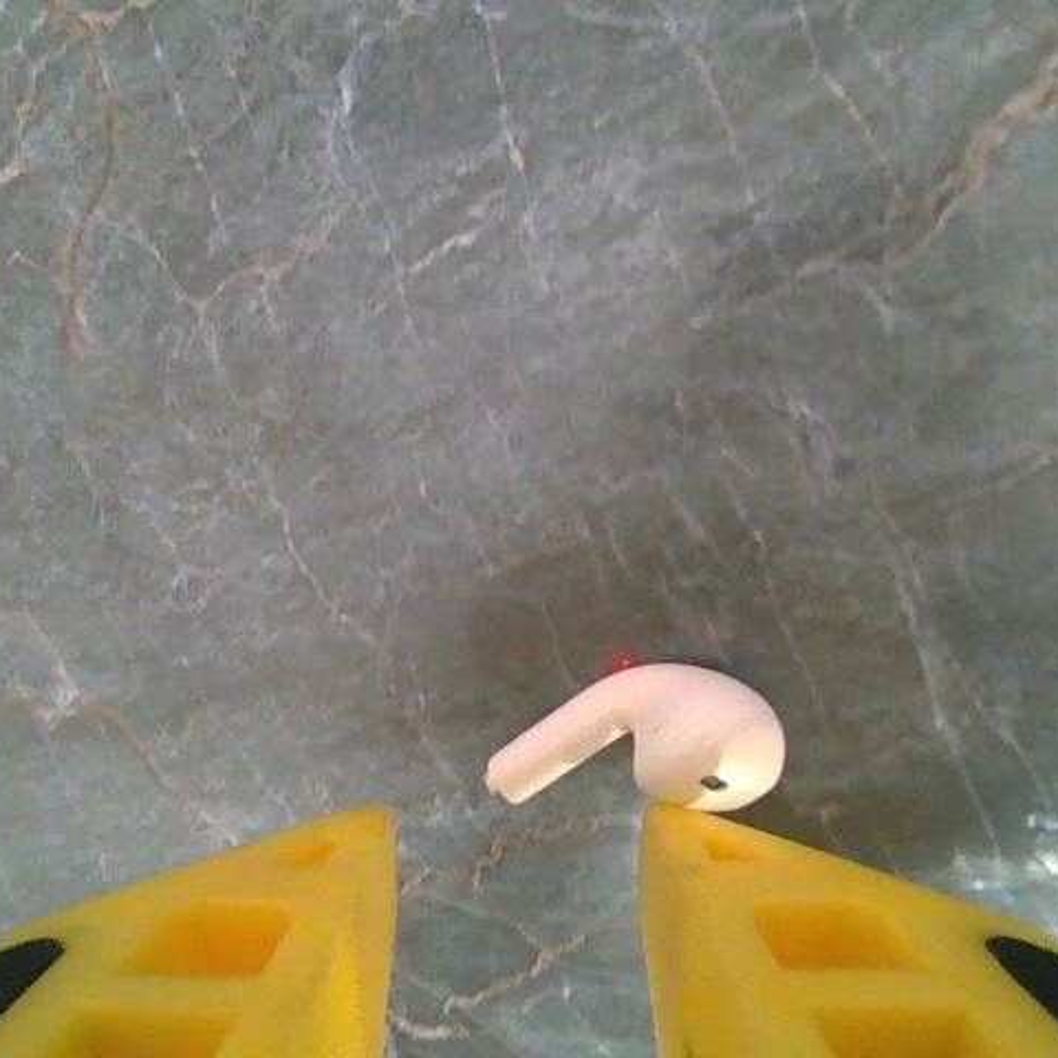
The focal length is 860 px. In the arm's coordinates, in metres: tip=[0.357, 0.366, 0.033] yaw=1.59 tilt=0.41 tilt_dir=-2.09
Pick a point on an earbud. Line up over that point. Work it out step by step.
Earbud: pixel (710, 743)
Where the gripper would land: (548, 798)
Gap right in the image ≈ 0.018 m
Gap up in the image ≈ 0.012 m
Image right, in the arm's axes = (cos(yaw), sin(yaw)) = (cos(1.59), sin(1.59)) = (-0.019, 1.000)
Image up, in the arm's axes = (-sin(yaw), cos(yaw)) = (-1.000, -0.019)
Move = gap right * image right + gap up * image up = 0.018 * (-0.019, 1.000) + 0.012 * (-1.000, -0.019) = (-0.012, 0.018) m
Target = tip + move = (0.357, 0.366) + (-0.012, 0.018) = (0.345, 0.384) m
Distance to move = sqrt((-0.012)^2 + 0.018^2) = 0.022 m
Lined up already (within 0.02 m)? 0.022 >= 0.02, so no
